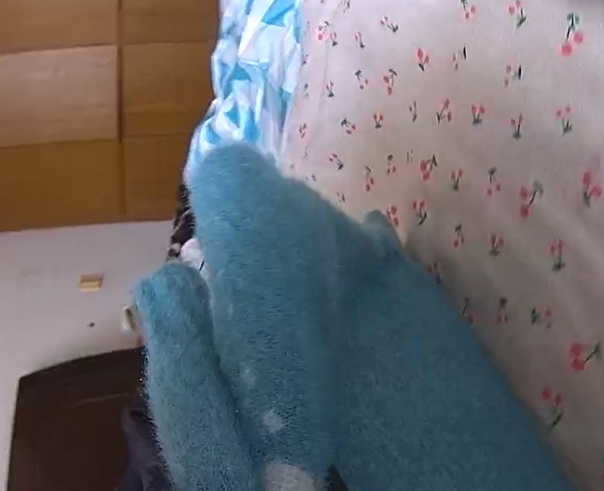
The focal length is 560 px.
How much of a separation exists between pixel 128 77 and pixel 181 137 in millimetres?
359

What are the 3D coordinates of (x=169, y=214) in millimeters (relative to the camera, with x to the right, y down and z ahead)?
(-604, -154, 2525)

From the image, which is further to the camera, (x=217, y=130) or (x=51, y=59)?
(x=51, y=59)

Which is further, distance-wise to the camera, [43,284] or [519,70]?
[43,284]

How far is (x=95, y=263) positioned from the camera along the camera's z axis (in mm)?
2216

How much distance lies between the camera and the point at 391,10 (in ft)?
1.056

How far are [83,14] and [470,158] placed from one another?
206.0 centimetres

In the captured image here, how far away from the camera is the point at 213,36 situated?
6.945ft

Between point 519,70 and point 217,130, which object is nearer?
point 519,70

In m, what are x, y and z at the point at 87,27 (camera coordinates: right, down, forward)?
(-0.805, -0.882, 1.949)

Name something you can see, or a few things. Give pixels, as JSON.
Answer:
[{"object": "sweater", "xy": [267, 355]}]

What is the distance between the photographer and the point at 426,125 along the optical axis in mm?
326

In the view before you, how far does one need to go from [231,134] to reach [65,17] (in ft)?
4.711

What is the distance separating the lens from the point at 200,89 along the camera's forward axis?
7.302ft

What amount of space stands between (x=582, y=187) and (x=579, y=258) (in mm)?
29

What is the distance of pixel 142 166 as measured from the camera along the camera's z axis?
234.8cm

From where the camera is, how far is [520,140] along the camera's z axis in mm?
247

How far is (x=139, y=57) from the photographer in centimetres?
208.0
